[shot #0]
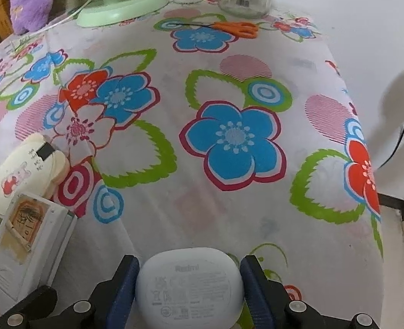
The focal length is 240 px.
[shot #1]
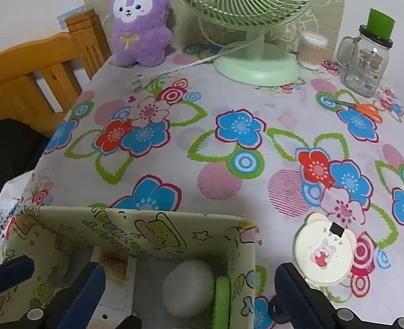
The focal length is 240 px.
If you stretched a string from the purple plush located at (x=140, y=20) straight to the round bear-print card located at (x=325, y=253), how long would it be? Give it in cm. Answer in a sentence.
The Euclidean distance from the purple plush located at (x=140, y=20) to the round bear-print card located at (x=325, y=253) measures 48.7 cm.

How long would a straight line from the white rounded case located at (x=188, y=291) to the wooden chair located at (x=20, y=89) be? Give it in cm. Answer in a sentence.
Measured in 3D, the distance from the white rounded case located at (x=188, y=291) to the wooden chair located at (x=20, y=89) is 82.4 cm.

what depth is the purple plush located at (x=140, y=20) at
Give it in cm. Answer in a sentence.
The purple plush located at (x=140, y=20) appears at a camera distance of 39.2 cm.

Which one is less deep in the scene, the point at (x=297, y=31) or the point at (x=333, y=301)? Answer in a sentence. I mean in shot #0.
Of the point at (x=333, y=301) and the point at (x=297, y=31), the one nearer the lens is the point at (x=333, y=301).

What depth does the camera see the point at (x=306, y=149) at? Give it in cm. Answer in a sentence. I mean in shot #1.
The point at (x=306, y=149) appears at a camera distance of 30.8 cm.

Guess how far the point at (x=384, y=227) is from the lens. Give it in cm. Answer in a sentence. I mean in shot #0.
The point at (x=384, y=227) is at a depth of 86.7 cm.

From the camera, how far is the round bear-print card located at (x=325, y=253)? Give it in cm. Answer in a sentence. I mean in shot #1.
The round bear-print card located at (x=325, y=253) is at a depth of 21.1 cm.

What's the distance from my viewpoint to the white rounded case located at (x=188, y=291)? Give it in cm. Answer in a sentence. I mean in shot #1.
From where the picture was taken, the white rounded case located at (x=188, y=291) is about 16.5 cm away.

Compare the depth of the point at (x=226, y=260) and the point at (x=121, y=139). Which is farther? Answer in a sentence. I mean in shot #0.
Depth comparison of the point at (x=226, y=260) and the point at (x=121, y=139): the farther is the point at (x=121, y=139).

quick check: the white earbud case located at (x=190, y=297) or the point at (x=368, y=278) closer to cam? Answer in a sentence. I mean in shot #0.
When the white earbud case located at (x=190, y=297) and the point at (x=368, y=278) are compared by distance to the camera, the closer is the white earbud case located at (x=190, y=297).

